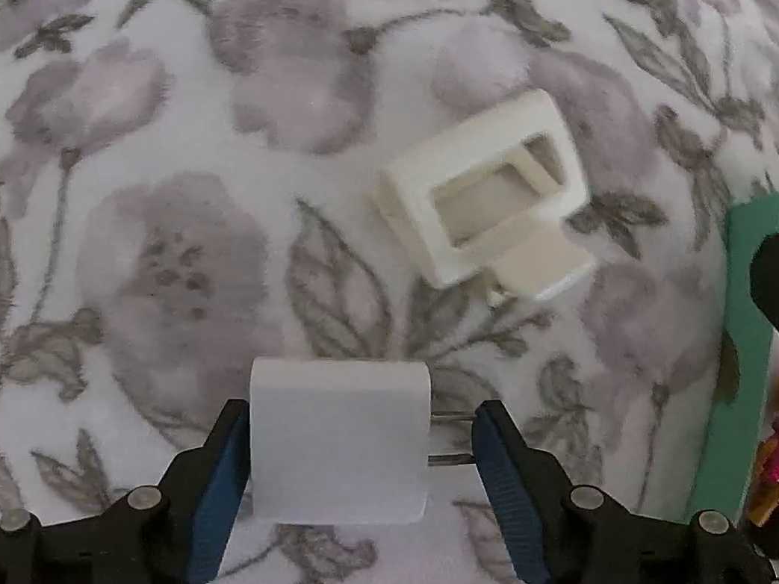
Prompt: Teleop here, how wide is the white block at (x=339, y=434) so I can set the jaws?
Response: I'd estimate 1.7 in.

Prompt: Say which is nearer to the lens: the floral blanket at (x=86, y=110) or the white block at (x=339, y=434).
Response: The white block is closest.

Prompt: Any idea how far the floral blanket at (x=86, y=110) is from the white block at (x=339, y=434)?
Response: They're about 5.2 in apart.

